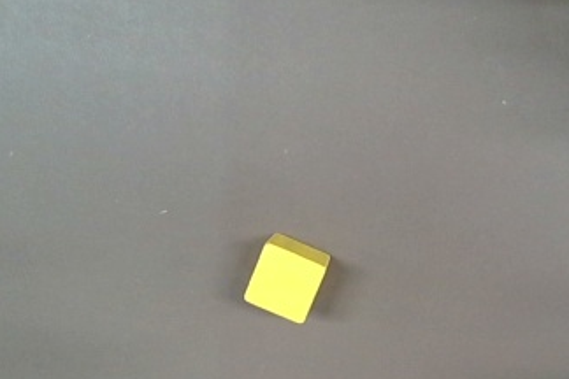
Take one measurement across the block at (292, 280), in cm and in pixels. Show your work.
Actual size ≈ 5.3 cm
Edge pixels: (256, 265), (321, 292)
Size in pixels = sqrt((321 - 256)^2 + (292 - 265)^2) = 70 px
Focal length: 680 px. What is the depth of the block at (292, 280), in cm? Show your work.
Depth = focal length * actual size / size in pixels = 680 * 5.3 / 70 = 51.5 cm
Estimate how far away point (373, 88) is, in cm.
52.9
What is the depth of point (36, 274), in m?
0.572
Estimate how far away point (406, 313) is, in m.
0.570
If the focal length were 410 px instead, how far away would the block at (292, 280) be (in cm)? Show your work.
Depth = focal length * actual size / size in pixels = 410 * 5.3 / 70 = 31.0 cm
